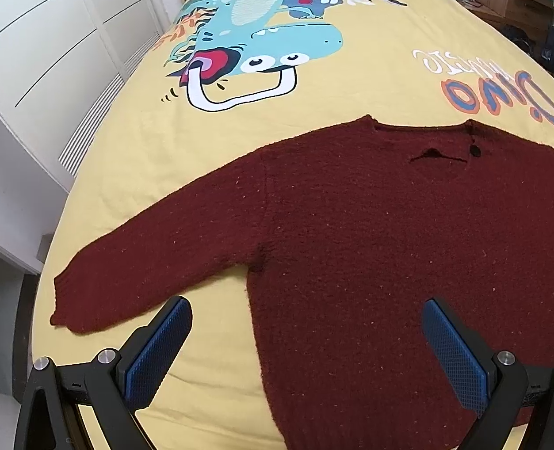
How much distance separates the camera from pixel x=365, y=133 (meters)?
0.345
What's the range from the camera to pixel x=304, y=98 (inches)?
17.0
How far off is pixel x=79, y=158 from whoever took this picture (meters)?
0.846
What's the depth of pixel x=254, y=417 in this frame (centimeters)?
22.7
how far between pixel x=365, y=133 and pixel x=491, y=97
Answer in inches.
11.7
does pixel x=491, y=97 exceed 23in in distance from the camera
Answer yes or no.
No.
